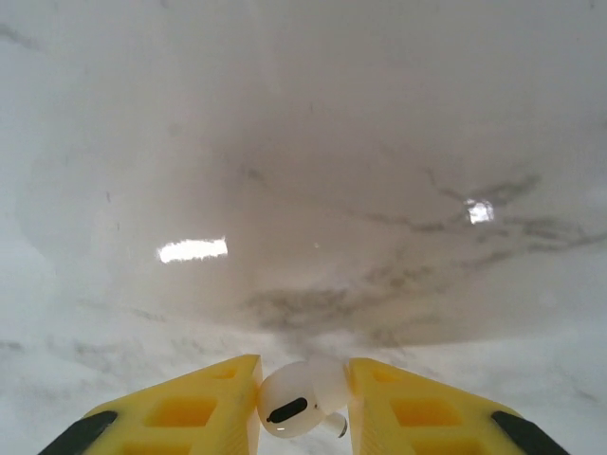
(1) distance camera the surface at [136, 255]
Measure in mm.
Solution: roughly 92 mm
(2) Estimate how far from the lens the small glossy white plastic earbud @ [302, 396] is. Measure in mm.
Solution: roughly 86 mm
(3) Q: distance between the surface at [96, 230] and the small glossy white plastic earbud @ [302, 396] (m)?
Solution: roughly 0.063 m
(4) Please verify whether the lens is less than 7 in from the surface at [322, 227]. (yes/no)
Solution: yes
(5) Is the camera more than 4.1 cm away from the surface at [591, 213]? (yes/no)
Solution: yes
